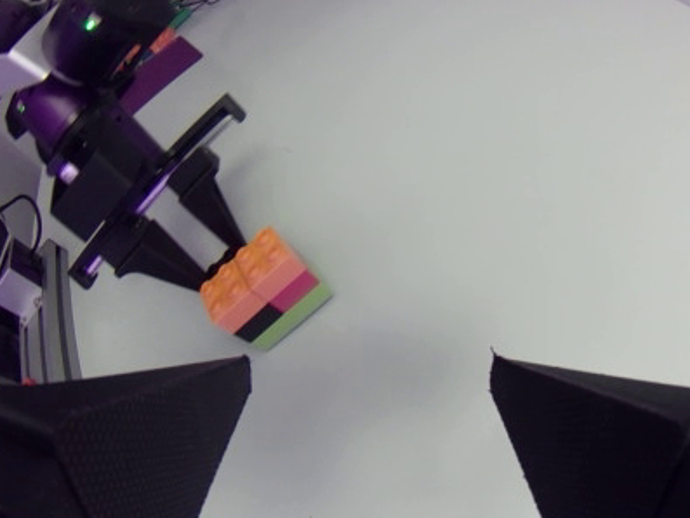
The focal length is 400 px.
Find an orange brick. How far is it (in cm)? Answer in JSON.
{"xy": [270, 265], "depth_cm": 22.3}
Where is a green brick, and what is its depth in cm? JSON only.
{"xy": [299, 312], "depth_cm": 25.2}
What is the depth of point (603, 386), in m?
0.065
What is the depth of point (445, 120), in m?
0.322
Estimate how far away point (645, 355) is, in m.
0.192
